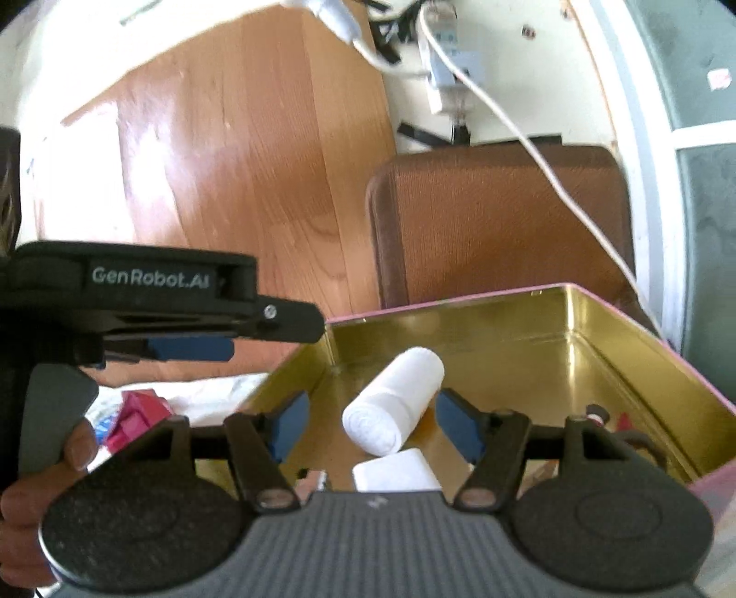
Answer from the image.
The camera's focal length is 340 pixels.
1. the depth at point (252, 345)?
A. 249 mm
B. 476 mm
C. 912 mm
B. 476 mm
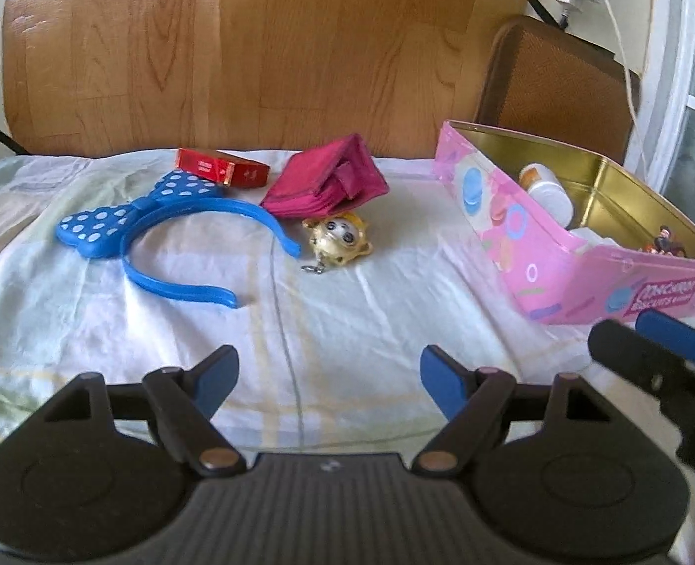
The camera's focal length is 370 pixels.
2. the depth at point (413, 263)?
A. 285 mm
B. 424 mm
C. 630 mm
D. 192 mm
A. 285 mm
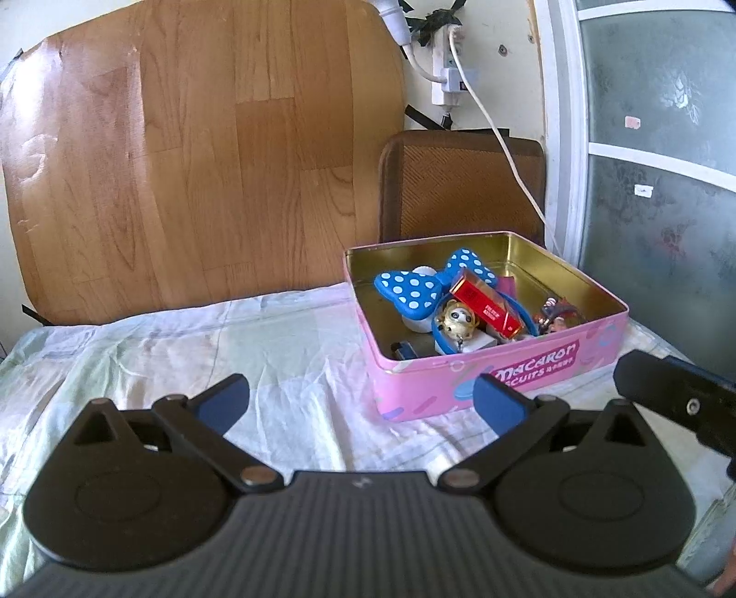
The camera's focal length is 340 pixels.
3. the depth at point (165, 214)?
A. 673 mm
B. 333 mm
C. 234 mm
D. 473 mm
D. 473 mm
